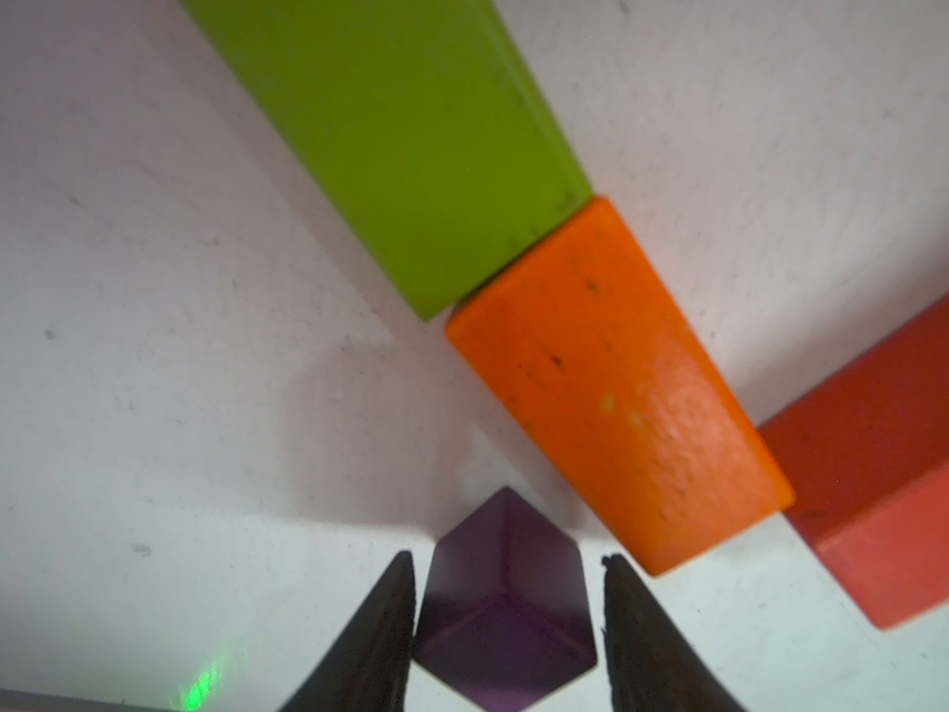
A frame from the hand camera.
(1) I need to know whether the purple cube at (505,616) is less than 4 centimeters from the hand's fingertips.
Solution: yes
